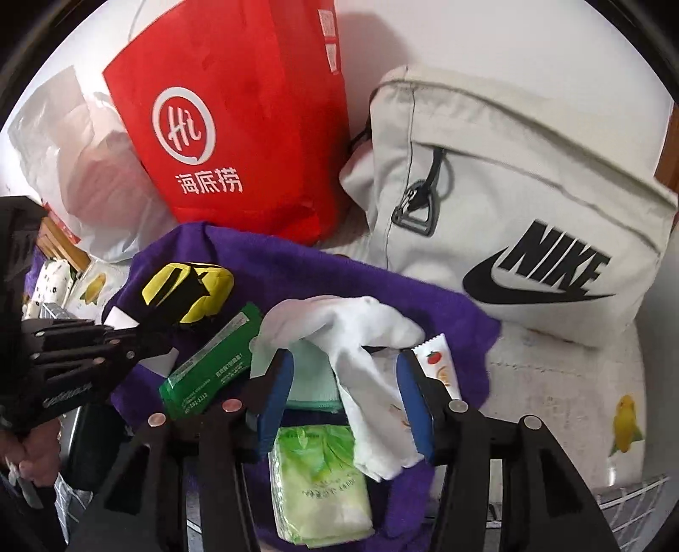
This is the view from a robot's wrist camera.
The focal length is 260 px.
[INFO] measured depth of point [172, 315]: 16.5cm.
[INFO] camera range to point [483, 174]: 14.1cm.
[INFO] larger camera distance point [323, 484] or point [352, 282]: Point [352, 282].
[INFO] point [131, 282] distance from lens: 22.7cm.
[INFO] lens-to-point [251, 268] distance: 25.1cm.
[INFO] point [136, 225] camera distance: 26.9cm.
[INFO] Euclidean point [131, 282]–point [251, 268]: 15.5cm.
